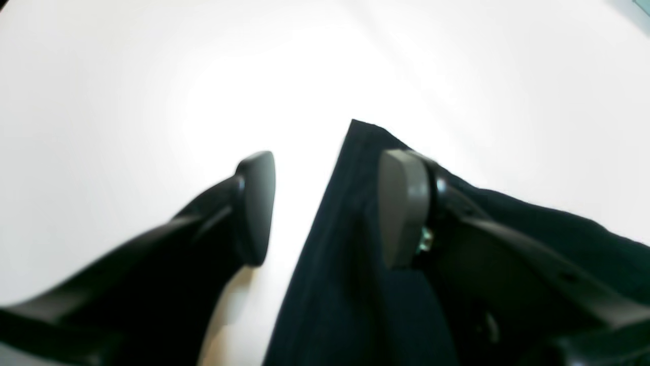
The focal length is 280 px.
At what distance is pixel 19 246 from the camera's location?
14.7cm

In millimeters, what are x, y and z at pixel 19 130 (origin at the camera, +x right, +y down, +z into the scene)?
(-194, -35, 167)

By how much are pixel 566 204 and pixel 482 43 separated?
0.148m

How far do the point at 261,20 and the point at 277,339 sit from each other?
22.5cm

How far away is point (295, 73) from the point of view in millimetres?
206

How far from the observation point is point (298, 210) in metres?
0.173

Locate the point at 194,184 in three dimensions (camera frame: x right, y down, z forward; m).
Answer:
(-0.084, -0.001, 0.170)

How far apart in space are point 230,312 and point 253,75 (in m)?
0.158

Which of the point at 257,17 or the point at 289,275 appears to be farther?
the point at 257,17

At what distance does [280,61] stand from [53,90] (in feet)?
0.496

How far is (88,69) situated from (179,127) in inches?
3.06

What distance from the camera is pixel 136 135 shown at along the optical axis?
0.576 ft

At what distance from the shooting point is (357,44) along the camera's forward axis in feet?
0.726

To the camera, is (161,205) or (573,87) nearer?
(161,205)

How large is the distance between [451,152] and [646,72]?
23.7 cm

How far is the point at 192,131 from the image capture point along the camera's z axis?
0.596ft

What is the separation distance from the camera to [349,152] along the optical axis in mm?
188

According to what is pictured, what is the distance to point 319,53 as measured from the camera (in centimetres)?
21.4

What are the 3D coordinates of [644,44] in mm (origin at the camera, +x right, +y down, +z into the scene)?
(315, -142, 268)

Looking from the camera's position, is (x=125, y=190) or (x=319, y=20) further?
(x=319, y=20)

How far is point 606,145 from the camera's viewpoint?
0.725 feet
